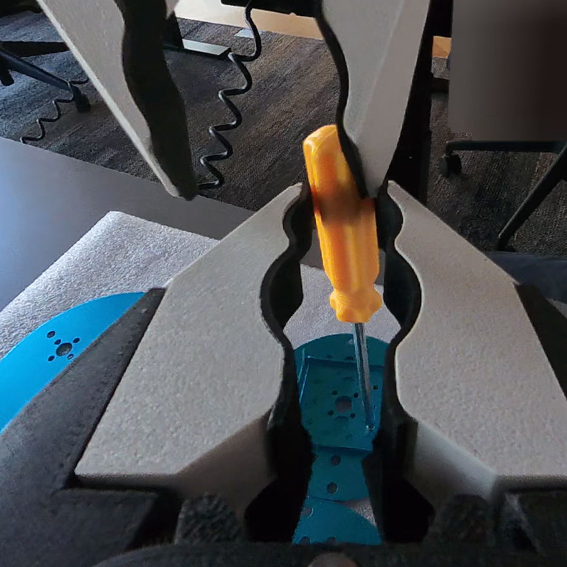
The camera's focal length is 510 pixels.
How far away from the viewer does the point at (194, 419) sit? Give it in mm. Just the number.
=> 75
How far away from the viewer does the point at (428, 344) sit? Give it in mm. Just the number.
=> 81
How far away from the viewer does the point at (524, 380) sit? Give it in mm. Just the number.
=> 74
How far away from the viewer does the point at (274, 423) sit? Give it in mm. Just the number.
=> 74
